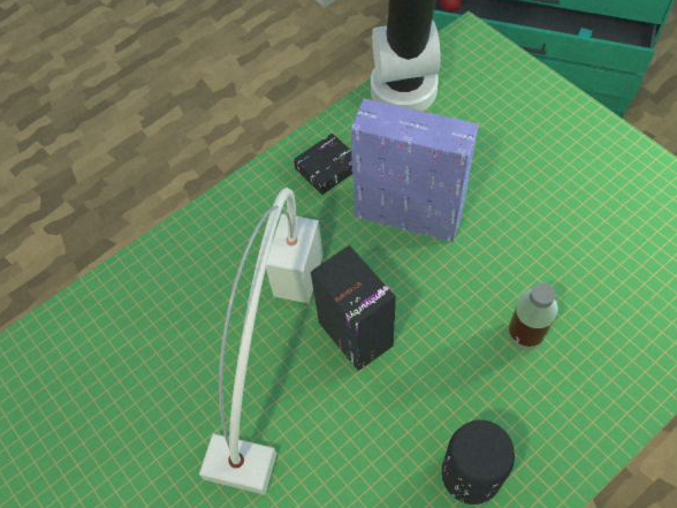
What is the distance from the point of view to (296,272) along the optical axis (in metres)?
1.00

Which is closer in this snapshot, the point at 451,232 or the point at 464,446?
the point at 464,446

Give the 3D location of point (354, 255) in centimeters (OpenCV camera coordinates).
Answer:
(2.0, 0.2, 93.5)

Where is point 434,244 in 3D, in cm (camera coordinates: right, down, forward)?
(14.8, -1.4, 112.2)

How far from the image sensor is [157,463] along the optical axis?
97.0cm

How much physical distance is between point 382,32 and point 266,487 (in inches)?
28.02

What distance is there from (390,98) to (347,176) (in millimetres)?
159

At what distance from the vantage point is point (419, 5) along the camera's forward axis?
1034mm

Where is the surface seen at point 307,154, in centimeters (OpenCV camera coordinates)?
(-5.0, -16.1, 118.7)

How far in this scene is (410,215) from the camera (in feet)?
3.60

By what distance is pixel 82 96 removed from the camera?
2484mm

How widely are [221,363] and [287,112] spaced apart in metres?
1.73

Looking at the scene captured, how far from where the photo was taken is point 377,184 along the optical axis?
1058 millimetres

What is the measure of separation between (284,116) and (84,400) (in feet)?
5.03

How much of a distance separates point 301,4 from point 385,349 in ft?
6.39

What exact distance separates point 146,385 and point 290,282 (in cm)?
25.2

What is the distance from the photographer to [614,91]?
2.10m

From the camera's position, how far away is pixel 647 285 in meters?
1.07

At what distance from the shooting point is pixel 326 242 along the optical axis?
3.717ft
